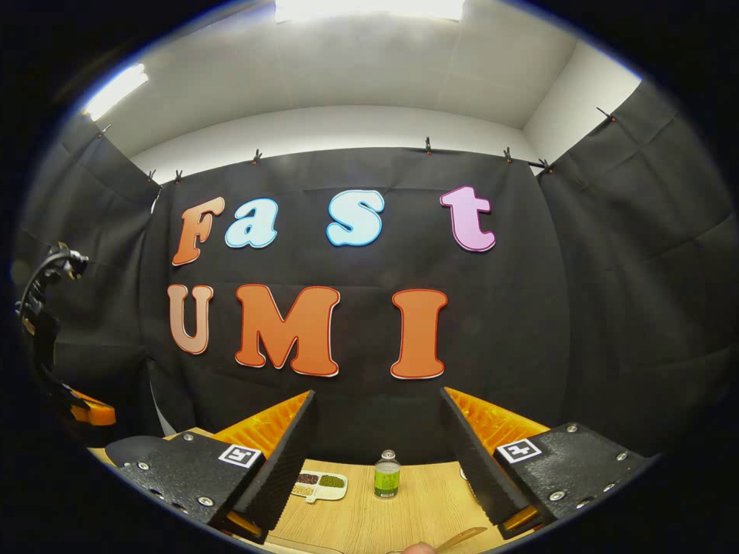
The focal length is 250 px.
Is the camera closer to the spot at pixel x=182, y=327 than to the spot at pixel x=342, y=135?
yes
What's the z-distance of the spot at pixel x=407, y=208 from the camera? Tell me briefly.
Somewhere near 82.1 cm.
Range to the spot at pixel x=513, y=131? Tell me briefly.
187.1 cm, roughly.
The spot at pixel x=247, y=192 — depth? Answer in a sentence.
The spot at pixel x=247, y=192 sits about 87.3 cm away.
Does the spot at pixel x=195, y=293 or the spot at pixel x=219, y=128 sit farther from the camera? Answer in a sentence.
The spot at pixel x=219, y=128 is the more distant one.
